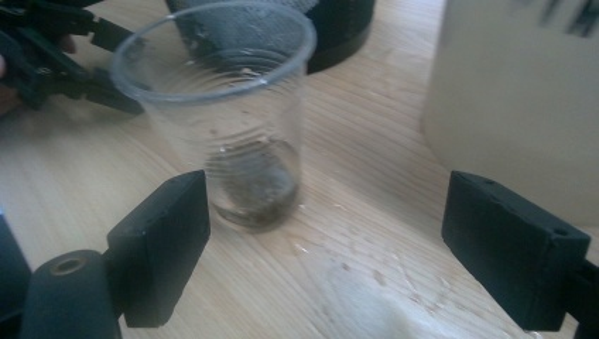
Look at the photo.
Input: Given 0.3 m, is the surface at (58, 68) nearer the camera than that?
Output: yes
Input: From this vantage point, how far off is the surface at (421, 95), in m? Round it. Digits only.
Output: 0.23
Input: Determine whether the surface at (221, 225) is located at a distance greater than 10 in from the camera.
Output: no
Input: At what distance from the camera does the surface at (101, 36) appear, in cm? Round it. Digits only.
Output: 27
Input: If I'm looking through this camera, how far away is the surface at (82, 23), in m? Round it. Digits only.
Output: 0.25
